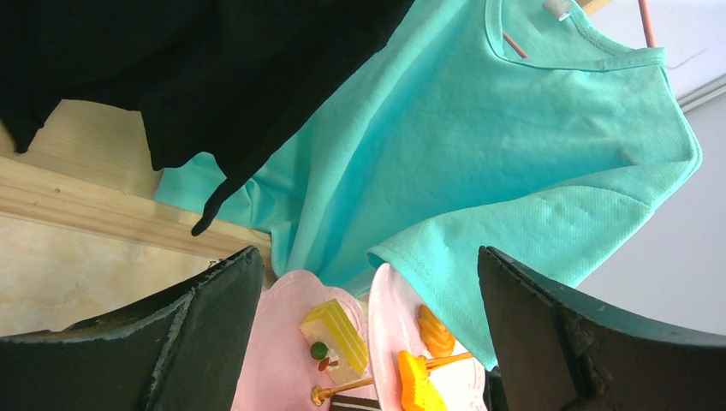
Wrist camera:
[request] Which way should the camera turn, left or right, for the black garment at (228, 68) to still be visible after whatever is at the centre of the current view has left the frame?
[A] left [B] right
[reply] A
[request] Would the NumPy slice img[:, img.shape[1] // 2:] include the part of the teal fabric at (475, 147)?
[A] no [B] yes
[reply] B
